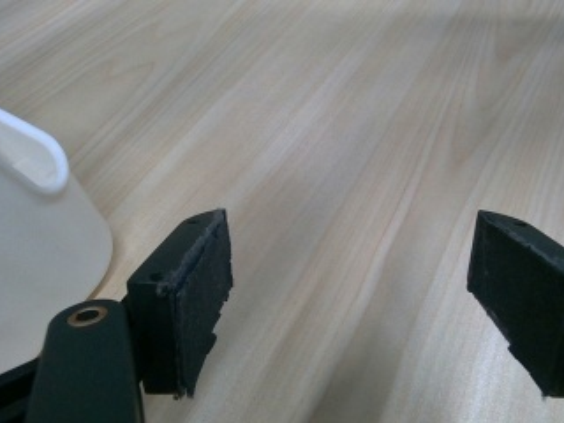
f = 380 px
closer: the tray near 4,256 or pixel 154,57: The tray near 4,256.
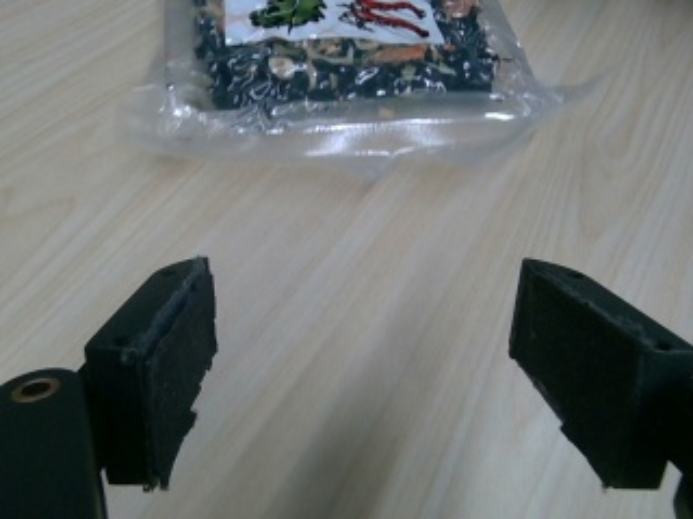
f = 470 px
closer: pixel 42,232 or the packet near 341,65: Pixel 42,232.
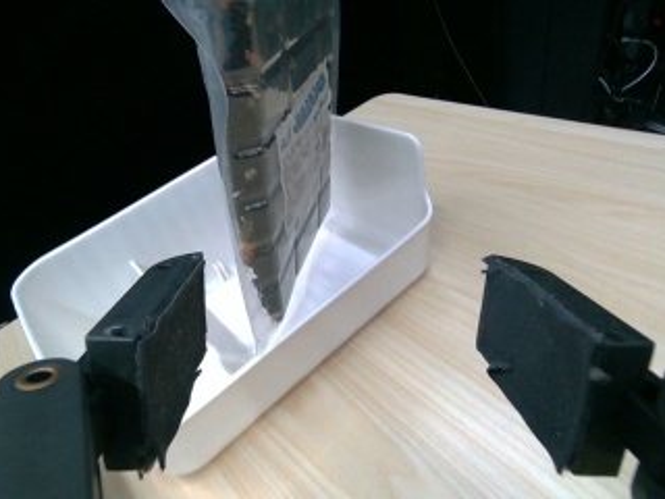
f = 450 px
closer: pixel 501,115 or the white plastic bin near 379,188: The white plastic bin near 379,188.
